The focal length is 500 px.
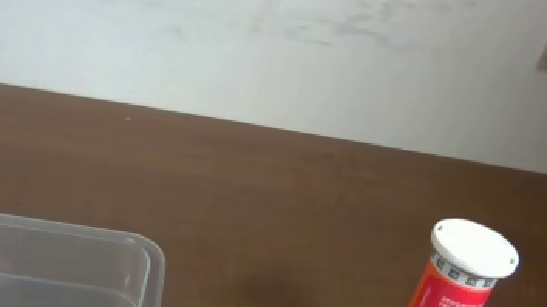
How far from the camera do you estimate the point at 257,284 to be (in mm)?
369

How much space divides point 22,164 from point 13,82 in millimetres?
209

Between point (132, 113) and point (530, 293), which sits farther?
point (132, 113)

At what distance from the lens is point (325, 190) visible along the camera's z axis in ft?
1.72

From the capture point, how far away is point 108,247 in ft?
0.75

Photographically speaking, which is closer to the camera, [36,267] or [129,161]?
[36,267]

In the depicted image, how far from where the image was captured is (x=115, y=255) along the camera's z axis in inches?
9.13

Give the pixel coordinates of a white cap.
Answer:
[475, 247]

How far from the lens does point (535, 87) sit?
0.65m

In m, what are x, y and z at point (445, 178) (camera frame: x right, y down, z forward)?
(0.202, 0.030, 0.614)

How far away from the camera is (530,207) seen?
58.7 centimetres

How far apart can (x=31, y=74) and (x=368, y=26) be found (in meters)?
0.41

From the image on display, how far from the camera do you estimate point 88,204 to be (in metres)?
0.41

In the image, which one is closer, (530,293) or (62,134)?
(530,293)

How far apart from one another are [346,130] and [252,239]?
28.6cm

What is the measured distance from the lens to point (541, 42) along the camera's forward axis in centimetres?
62.2

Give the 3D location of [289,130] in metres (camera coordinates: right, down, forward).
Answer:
(0.019, -0.029, 0.649)

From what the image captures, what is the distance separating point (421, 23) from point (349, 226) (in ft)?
0.90
